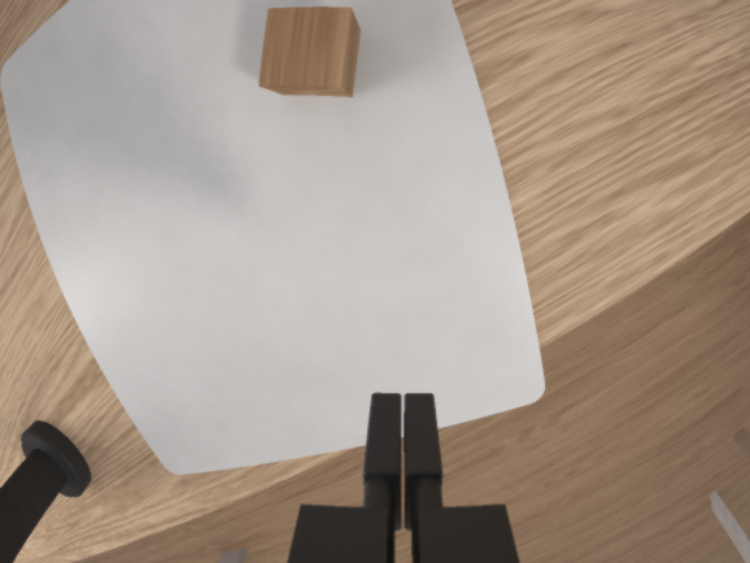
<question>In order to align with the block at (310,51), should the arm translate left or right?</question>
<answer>left</answer>
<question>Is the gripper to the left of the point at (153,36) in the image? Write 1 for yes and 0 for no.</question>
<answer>0</answer>
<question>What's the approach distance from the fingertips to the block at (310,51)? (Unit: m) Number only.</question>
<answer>0.091</answer>
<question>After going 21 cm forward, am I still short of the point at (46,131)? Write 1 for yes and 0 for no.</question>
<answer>0</answer>
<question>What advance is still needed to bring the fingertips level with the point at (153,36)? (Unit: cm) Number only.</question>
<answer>13.1</answer>
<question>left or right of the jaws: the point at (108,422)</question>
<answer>left</answer>
